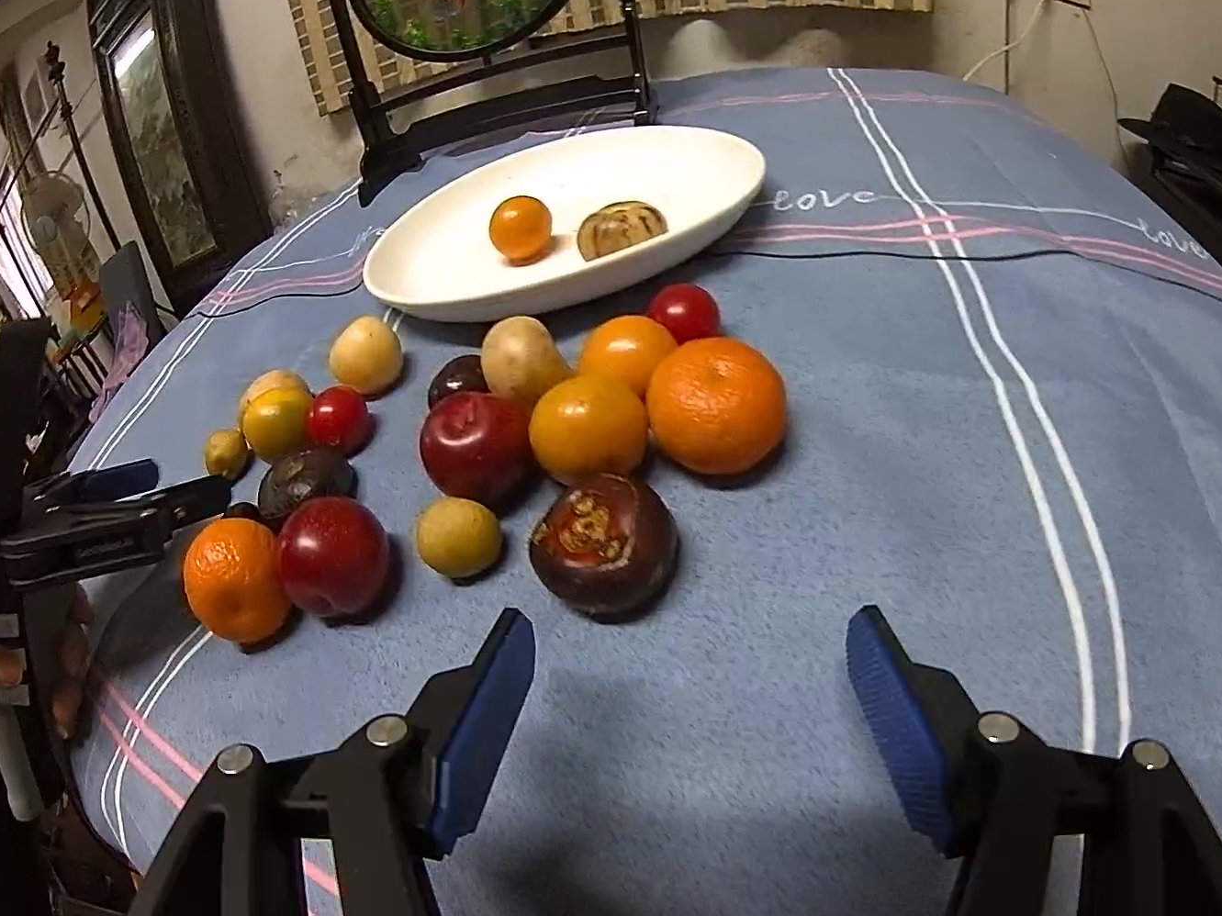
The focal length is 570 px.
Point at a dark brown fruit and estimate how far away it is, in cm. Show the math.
Pixel: (601, 551)
Opposite edges: (564, 601), (654, 491)
Size in pixels = √((654 − 564)² + (601 − 491)²) = 142 px
Actual size ≈ 3.9 cm
Depth = focal length × actual size / size in pixels = 570 × 3.9 / 142 = 15.7 cm
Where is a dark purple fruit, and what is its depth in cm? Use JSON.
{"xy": [321, 472], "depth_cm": 18.7}
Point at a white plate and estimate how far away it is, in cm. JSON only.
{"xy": [433, 264], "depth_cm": 32.8}
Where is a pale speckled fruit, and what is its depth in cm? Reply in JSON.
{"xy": [459, 538], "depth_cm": 15.7}
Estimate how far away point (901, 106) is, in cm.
43.7
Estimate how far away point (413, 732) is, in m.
0.07
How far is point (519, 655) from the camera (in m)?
0.10
